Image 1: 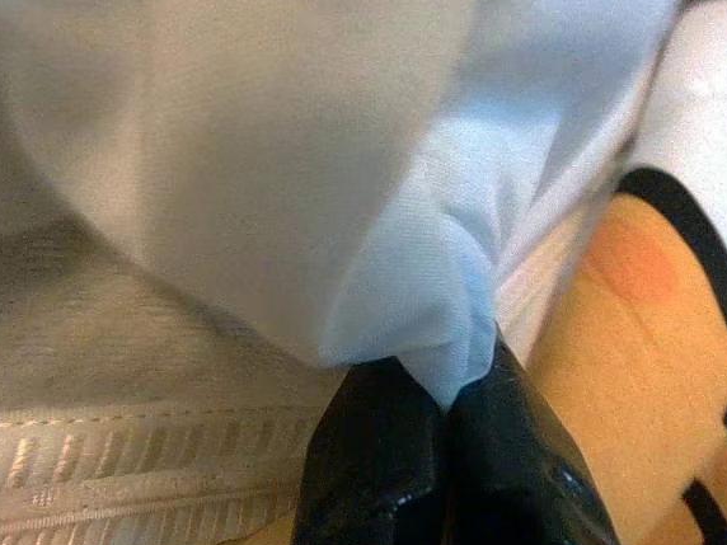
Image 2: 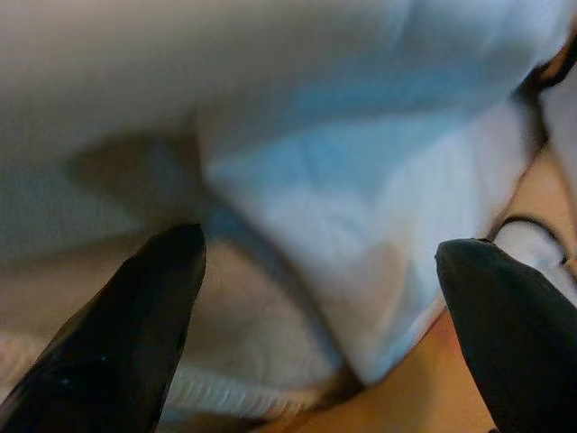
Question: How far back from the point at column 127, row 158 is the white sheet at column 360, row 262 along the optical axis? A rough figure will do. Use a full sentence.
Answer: Relative to the point at column 127, row 158, the white sheet at column 360, row 262 is further back by 3 centimeters.

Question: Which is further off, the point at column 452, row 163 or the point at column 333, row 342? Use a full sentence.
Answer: Between the point at column 452, row 163 and the point at column 333, row 342, the object deeper in the scene is the point at column 452, row 163.

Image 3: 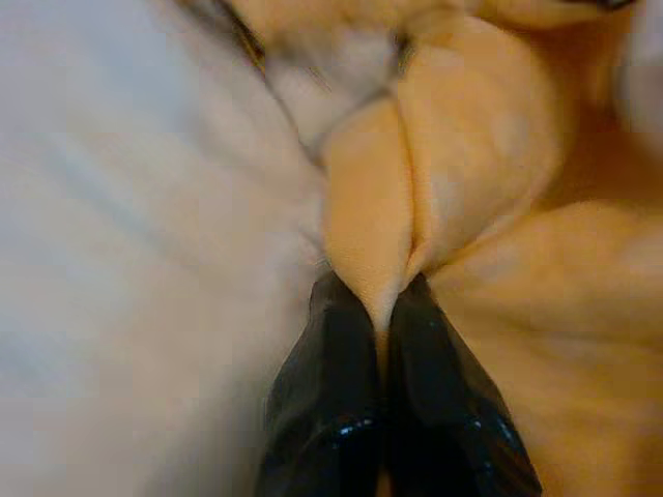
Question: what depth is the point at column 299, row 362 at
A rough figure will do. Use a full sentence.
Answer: The distance from the camera to the point at column 299, row 362 comes out to 7 centimeters.

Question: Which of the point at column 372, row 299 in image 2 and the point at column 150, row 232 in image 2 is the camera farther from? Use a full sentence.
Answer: Looking at the point at column 372, row 299 in image 2 and the point at column 150, row 232 in image 2, the one further back is the point at column 372, row 299 in image 2.

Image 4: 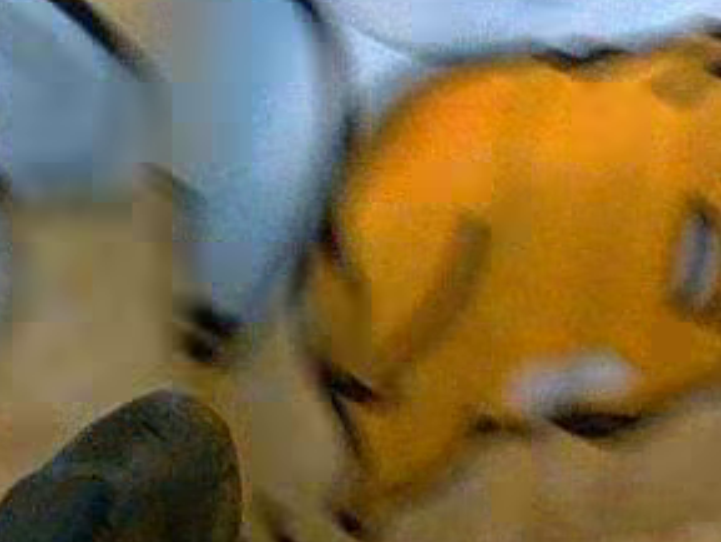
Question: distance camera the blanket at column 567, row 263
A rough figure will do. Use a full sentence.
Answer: The blanket at column 567, row 263 lies at roughly 28 centimeters from the camera.

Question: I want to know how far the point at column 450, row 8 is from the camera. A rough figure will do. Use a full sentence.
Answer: The point at column 450, row 8 sits 28 centimeters from the camera.

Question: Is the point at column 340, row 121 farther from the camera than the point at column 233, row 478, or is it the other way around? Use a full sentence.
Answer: Between the point at column 233, row 478 and the point at column 340, row 121, the one that lies farther from the camera is the point at column 340, row 121.

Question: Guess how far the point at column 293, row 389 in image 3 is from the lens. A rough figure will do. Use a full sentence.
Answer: The point at column 293, row 389 in image 3 is at a depth of 6 centimeters.

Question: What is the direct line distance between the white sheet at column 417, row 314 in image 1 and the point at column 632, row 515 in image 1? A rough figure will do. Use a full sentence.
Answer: The direct distance between the white sheet at column 417, row 314 in image 1 and the point at column 632, row 515 in image 1 works out to 5 centimeters.

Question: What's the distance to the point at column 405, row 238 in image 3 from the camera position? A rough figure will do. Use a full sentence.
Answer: The camera is separated from the point at column 405, row 238 in image 3 by 8 centimeters.

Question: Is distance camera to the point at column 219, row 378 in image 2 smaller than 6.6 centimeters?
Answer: no

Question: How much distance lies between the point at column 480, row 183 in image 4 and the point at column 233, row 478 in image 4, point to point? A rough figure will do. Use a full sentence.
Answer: The point at column 480, row 183 in image 4 and the point at column 233, row 478 in image 4 sit about 18 centimeters from each other.

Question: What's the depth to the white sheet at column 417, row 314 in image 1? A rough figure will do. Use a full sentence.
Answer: Along the camera's viewing axis, the white sheet at column 417, row 314 in image 1 is 6 centimeters out.

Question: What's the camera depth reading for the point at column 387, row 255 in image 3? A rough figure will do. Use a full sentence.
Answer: The depth of the point at column 387, row 255 in image 3 is 8 centimeters.

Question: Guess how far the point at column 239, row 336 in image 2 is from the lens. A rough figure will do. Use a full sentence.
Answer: The point at column 239, row 336 in image 2 sits 11 centimeters from the camera.

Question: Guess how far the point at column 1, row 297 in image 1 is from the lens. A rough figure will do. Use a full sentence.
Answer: The depth of the point at column 1, row 297 in image 1 is 8 centimeters.

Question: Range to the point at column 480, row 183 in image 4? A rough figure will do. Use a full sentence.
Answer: The estimated depth of the point at column 480, row 183 in image 4 from the camera is 27 centimeters.

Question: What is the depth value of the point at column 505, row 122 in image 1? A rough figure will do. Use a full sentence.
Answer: The point at column 505, row 122 in image 1 sits 7 centimeters from the camera.

